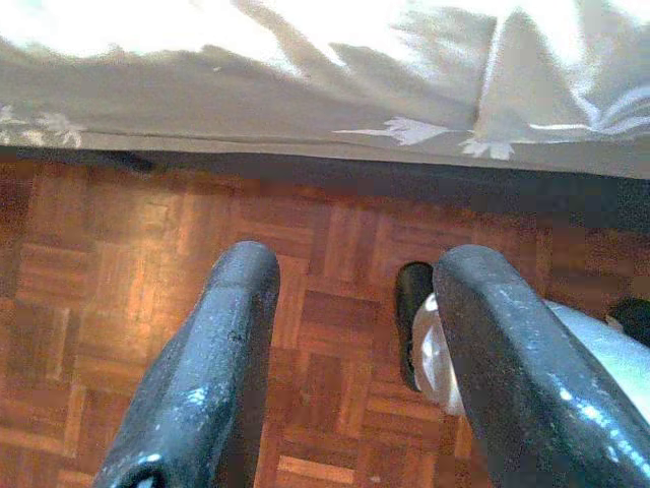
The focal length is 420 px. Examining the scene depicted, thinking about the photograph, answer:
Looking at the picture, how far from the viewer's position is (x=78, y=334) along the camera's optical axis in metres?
0.731

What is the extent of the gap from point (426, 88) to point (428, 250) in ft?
1.479

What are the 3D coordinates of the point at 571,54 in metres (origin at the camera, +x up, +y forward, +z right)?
(0.091, 0.197, 0.115)

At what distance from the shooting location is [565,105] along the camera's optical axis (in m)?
0.216

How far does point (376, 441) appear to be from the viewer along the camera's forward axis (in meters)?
0.692

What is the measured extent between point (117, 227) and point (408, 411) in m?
0.592

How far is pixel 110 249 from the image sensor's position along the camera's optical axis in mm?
722

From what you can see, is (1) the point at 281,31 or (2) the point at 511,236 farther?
(2) the point at 511,236

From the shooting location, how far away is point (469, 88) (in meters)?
0.243

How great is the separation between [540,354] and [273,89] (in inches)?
9.53

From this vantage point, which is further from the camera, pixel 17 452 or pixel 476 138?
pixel 17 452

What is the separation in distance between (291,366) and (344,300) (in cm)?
14.7

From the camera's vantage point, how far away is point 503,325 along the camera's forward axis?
0.225 feet

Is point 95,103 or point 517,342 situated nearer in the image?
point 517,342

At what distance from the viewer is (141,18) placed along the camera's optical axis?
0.254 m

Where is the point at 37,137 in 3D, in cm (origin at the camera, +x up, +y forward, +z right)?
(10.7, 41.4, -29.9)

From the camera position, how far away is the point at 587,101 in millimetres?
206

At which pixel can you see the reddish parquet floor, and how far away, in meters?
(121, 275), 0.720 meters
